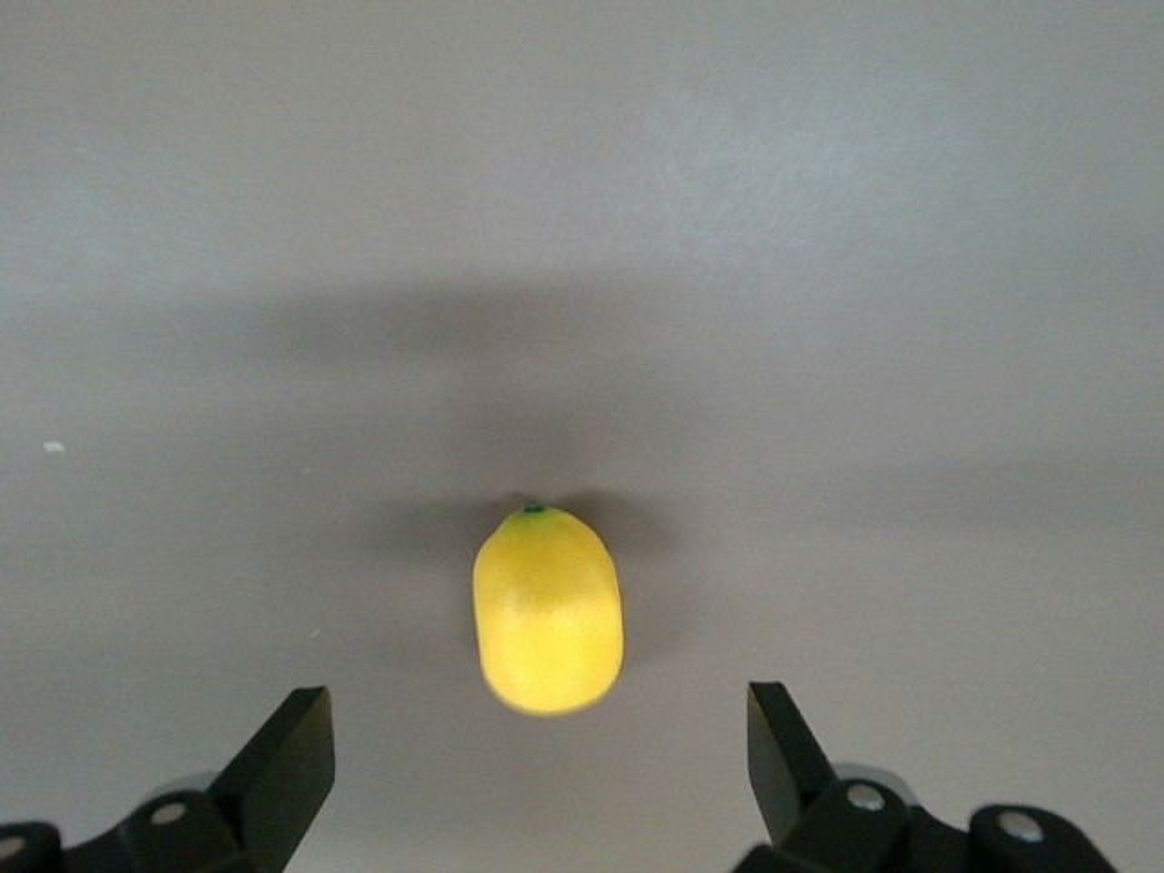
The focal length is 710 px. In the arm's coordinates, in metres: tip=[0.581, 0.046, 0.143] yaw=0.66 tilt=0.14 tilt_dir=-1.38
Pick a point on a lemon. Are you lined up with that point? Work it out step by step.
Lemon: at (548, 604)
Spot straight below the gripper: (575, 518)
Offset right in the picture ≈ -0.008 m
Offset up in the picture ≈ -0.023 m
Picture right, in the arm's axes = (cos(yaw), sin(yaw)) = (cos(0.66), sin(0.66)) = (0.790, 0.613)
Picture up, in the arm's axes = (-sin(yaw), cos(yaw)) = (-0.613, 0.790)
Move = offset right * picture right + offset up * picture up = -0.008 * (0.790, 0.613) + (-0.023) * (-0.613, 0.790) = (0.008, -0.023) m
New position = tip + move = (0.581, 0.046) + (0.008, -0.023) = (0.589, 0.023) m
Length of the move = sqrt(0.008^2 + (-0.023)^2) = 0.024 m
Lined up (within 0.02 m)? 0.024 >= 0.02, so no
